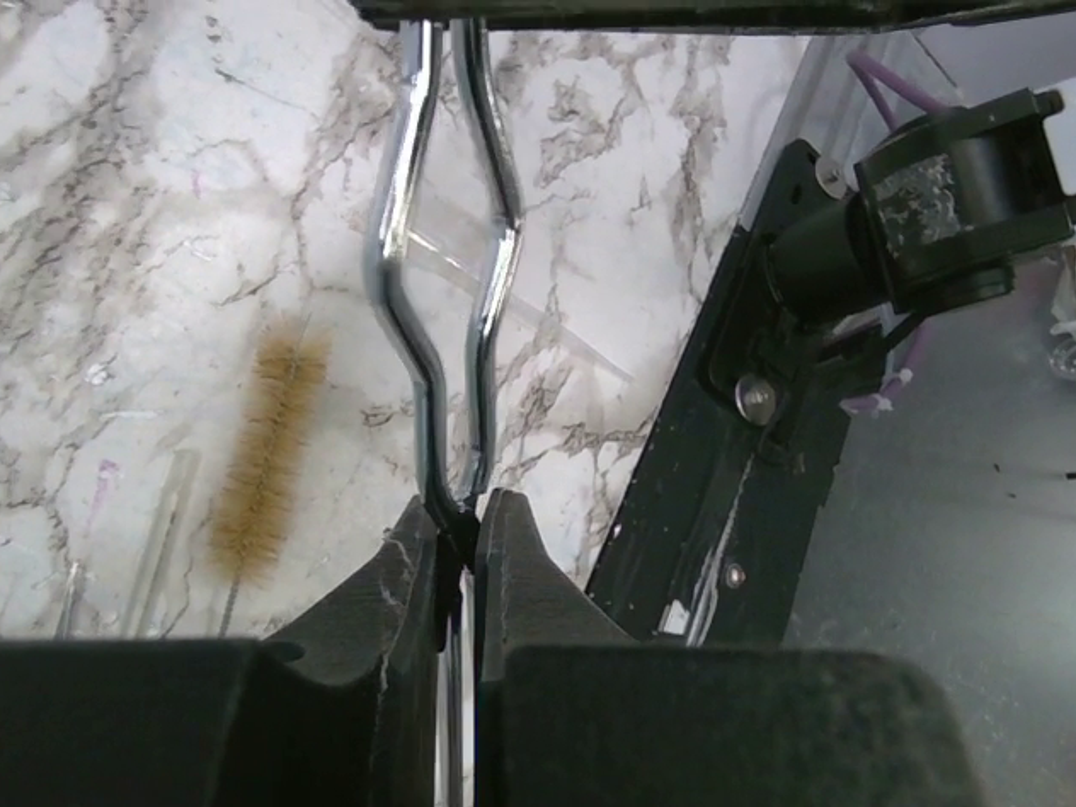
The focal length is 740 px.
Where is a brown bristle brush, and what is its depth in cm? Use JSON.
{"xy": [263, 460], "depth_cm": 27.5}
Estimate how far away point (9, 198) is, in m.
0.25
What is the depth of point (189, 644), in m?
0.03
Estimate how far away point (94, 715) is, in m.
0.03
